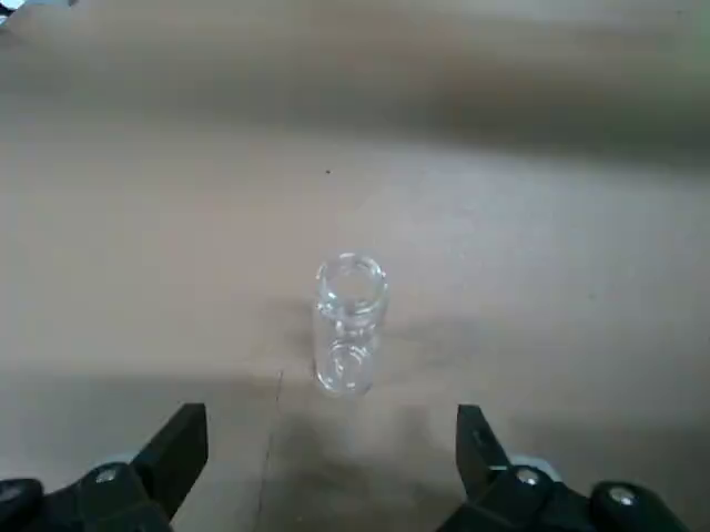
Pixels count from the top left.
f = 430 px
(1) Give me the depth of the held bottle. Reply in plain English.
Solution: I don't see any held bottle in this image.
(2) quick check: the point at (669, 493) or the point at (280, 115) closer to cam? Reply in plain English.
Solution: The point at (669, 493) is the nearer one.
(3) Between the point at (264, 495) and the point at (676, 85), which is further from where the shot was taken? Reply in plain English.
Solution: The point at (676, 85) lies farther out.
